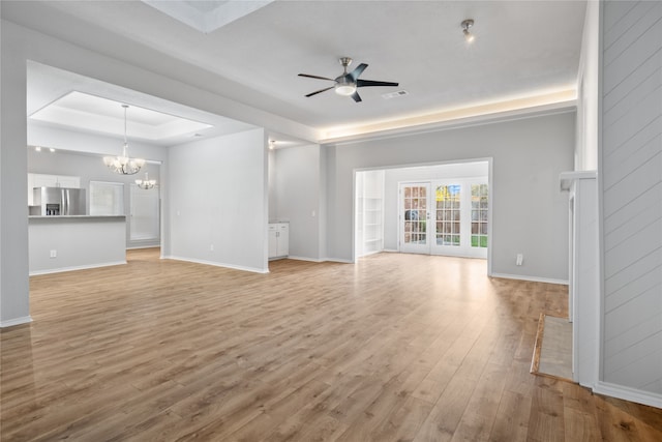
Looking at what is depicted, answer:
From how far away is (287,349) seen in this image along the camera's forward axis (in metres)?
2.80

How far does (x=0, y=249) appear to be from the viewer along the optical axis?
126 inches

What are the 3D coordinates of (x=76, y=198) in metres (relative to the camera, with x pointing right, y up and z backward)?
(-6.53, 0.58, -8.57)

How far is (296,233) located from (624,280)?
6.60 meters

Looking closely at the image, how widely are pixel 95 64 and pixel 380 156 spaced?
16.4 ft

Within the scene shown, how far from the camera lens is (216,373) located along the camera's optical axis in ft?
7.81

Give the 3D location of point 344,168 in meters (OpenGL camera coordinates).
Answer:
(0.32, 1.20, -7.61)

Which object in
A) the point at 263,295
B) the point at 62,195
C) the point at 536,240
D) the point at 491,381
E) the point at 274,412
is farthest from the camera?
the point at 62,195

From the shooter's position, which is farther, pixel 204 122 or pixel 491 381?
pixel 204 122

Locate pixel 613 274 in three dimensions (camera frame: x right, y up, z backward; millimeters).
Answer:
(1732, -329, -2049)

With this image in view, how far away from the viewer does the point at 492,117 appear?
224 inches

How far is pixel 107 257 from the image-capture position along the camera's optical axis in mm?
7035

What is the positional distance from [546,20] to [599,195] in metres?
2.21

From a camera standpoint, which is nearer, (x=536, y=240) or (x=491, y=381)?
(x=491, y=381)

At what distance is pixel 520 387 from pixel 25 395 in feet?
10.3

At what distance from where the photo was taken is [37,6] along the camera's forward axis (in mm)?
3092

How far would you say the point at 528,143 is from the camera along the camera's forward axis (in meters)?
5.55

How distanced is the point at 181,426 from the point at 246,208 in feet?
16.7

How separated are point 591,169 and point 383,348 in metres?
2.28

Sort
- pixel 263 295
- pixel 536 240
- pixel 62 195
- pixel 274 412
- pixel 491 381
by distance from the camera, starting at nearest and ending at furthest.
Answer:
pixel 274 412 → pixel 491 381 → pixel 263 295 → pixel 536 240 → pixel 62 195

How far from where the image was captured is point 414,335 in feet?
10.2

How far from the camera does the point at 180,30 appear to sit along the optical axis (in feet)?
11.5

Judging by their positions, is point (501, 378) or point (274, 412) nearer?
point (274, 412)
